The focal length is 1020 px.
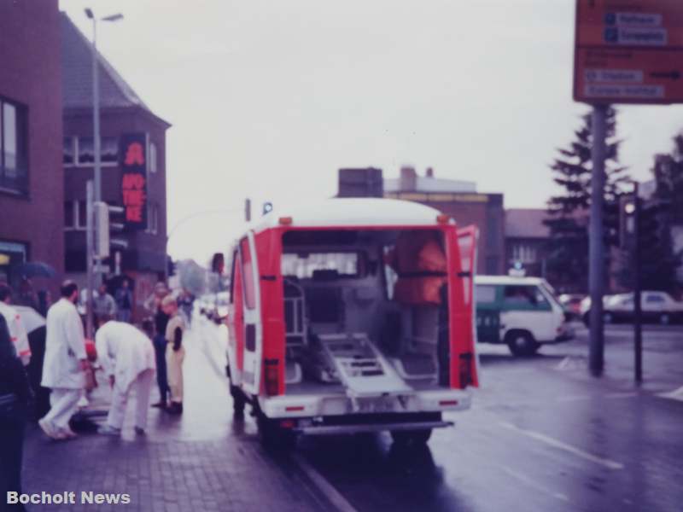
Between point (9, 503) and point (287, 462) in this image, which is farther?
point (287, 462)

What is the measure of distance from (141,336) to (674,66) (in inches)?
356

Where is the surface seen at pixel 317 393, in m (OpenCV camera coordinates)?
(-0.24, 1.38, 10.16)

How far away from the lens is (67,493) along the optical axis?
8.32 metres

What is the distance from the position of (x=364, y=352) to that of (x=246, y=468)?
80.8 inches

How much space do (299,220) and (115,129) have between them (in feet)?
113

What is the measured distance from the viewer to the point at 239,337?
12.3 meters

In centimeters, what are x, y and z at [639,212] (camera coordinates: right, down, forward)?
(544, -80, 1855)

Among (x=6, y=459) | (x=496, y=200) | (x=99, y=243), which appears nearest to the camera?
(x=6, y=459)

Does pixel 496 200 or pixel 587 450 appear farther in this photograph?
pixel 496 200

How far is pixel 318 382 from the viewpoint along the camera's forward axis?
1094 centimetres

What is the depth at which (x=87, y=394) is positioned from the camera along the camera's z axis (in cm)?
1648

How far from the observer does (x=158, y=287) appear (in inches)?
624

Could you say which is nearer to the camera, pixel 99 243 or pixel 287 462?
pixel 287 462

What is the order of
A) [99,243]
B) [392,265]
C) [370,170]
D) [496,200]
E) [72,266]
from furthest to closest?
1. [496,200]
2. [72,266]
3. [370,170]
4. [99,243]
5. [392,265]

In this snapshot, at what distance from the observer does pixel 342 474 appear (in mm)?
9539

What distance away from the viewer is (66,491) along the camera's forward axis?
8445mm

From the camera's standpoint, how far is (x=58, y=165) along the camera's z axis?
2455cm

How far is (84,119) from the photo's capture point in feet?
133

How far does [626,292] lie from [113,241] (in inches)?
1831

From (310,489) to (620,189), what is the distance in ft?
190

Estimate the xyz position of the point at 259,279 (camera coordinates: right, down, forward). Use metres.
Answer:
(-0.80, 0.23, 9.85)

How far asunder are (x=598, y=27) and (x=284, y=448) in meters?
8.98
